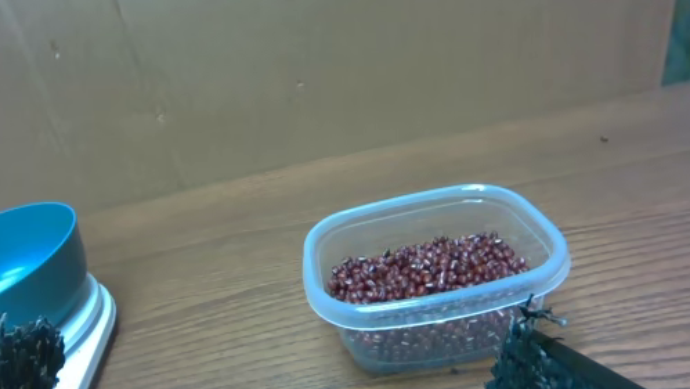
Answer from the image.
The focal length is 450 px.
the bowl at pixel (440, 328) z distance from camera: 0.261 meters
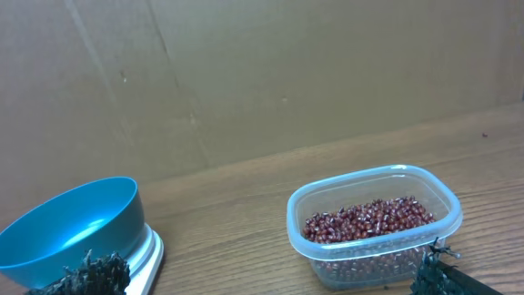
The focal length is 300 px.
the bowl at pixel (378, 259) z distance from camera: 0.261 meters
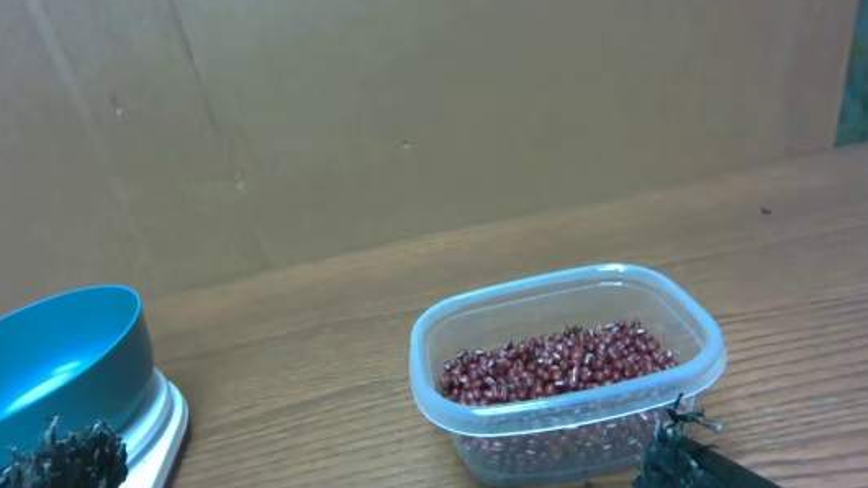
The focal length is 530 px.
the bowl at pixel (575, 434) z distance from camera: 0.261 meters
